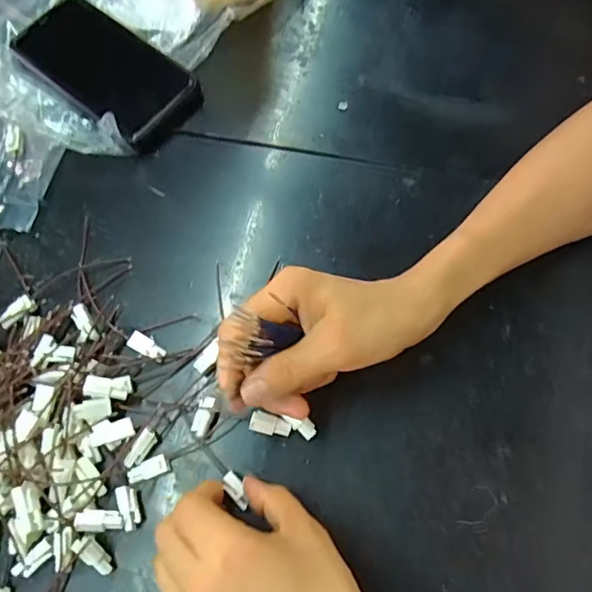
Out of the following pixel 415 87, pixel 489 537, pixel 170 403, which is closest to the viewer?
pixel 489 537

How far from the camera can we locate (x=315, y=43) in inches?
17.12

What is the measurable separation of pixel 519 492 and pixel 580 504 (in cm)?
3.4

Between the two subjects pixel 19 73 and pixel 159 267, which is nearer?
pixel 159 267

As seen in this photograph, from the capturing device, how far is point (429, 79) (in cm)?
41.9

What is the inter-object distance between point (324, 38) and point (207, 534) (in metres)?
0.389

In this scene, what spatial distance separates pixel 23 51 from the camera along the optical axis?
1.396ft

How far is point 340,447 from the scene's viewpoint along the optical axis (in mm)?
303

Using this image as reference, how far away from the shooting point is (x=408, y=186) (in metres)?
0.374

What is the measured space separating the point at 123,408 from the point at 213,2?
0.338 metres

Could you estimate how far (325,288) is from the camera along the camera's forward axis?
0.881 ft

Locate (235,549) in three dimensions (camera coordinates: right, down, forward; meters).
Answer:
(-0.026, 0.112, 0.214)

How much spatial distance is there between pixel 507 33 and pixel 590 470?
0.349 m

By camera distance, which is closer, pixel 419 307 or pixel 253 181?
pixel 419 307

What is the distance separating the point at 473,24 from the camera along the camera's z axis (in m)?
0.436

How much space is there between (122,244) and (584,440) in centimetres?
33.2

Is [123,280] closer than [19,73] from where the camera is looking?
Yes

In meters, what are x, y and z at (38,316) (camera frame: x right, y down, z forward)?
(-0.172, 0.016, 0.343)

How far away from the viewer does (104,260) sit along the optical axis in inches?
14.33

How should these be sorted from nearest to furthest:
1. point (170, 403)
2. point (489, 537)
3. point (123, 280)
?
point (489, 537) < point (170, 403) < point (123, 280)

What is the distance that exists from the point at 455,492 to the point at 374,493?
4.8 centimetres

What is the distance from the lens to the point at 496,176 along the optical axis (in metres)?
0.373

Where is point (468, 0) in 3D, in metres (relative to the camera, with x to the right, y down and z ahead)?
(0.149, -0.251, 0.449)
